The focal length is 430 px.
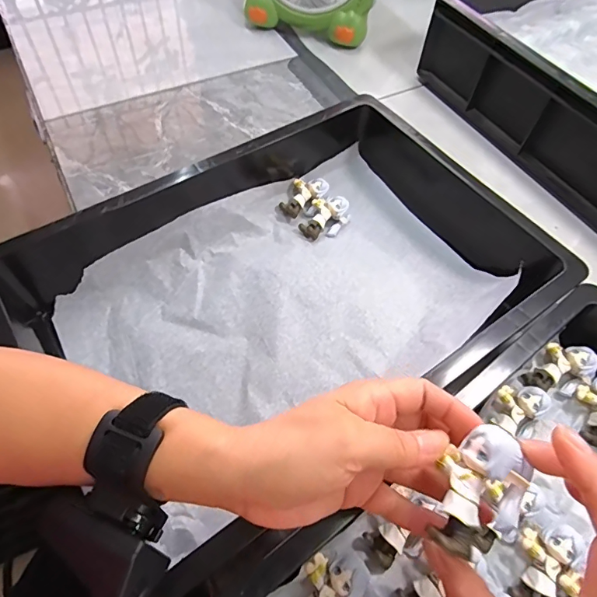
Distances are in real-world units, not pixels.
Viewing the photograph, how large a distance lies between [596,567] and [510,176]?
20.77 inches

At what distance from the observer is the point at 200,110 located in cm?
62.9

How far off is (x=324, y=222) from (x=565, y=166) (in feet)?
1.008

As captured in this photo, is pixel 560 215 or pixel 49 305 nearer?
pixel 49 305

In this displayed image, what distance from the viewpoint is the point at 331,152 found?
525mm

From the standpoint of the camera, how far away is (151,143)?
0.603 meters

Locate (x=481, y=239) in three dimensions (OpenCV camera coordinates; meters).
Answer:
(0.231, -0.075, 0.545)

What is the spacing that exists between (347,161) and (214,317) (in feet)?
0.862

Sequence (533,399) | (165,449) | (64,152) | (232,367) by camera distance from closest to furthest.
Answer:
(165,449)
(533,399)
(232,367)
(64,152)

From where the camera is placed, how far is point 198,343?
42.0 cm

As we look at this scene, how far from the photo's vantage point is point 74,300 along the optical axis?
1.449 feet

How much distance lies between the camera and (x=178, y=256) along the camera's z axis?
0.461 m

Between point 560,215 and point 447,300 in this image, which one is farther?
point 560,215

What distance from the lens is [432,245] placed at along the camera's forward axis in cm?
49.9

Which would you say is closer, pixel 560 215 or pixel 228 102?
pixel 560 215

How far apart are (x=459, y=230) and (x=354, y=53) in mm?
379

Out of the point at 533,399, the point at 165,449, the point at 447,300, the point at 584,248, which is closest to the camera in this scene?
the point at 165,449

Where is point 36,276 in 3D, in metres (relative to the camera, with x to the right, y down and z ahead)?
(-0.251, -0.021, 0.411)

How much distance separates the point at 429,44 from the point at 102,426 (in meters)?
0.666

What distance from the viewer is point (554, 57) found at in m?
0.622

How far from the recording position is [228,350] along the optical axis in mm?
420

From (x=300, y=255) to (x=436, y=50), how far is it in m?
0.402

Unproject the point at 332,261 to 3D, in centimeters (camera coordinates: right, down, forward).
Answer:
(3.6, -4.0, 46.4)
